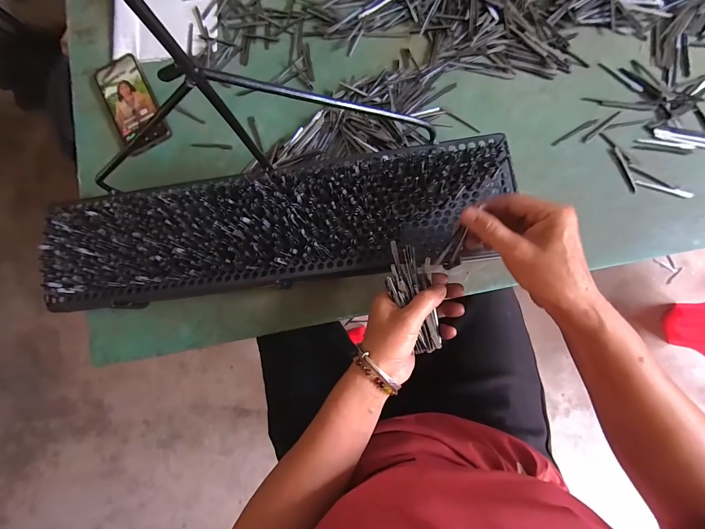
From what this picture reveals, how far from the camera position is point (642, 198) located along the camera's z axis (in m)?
0.409

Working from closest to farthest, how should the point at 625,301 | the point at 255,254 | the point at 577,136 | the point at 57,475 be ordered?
the point at 255,254, the point at 577,136, the point at 625,301, the point at 57,475

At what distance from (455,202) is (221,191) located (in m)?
0.284

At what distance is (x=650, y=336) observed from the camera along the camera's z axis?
964mm

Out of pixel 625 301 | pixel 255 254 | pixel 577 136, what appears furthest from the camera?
pixel 625 301

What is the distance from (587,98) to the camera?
1.410ft

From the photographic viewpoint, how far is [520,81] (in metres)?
0.447

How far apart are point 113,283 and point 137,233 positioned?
0.231 ft

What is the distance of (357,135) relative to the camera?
451 millimetres

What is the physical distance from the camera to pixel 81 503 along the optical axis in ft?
3.436

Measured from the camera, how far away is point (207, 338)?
438mm

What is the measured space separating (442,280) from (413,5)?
435 millimetres

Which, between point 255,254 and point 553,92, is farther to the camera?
point 553,92

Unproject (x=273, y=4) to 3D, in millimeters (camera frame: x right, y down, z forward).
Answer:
(-131, -430, 510)

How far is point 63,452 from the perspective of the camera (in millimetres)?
1114

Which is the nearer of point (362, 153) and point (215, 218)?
point (215, 218)

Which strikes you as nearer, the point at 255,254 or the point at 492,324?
the point at 255,254

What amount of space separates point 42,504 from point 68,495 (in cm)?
11.7

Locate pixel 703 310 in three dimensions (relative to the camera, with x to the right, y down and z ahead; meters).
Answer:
(0.985, 0.129, 0.868)

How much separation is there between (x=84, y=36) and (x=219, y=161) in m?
0.334

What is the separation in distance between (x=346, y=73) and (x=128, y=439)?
1.359 metres

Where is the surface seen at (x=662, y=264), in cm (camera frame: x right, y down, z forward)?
(97.2, 0.1, 96.8)

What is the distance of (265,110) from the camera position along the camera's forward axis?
1.605 ft
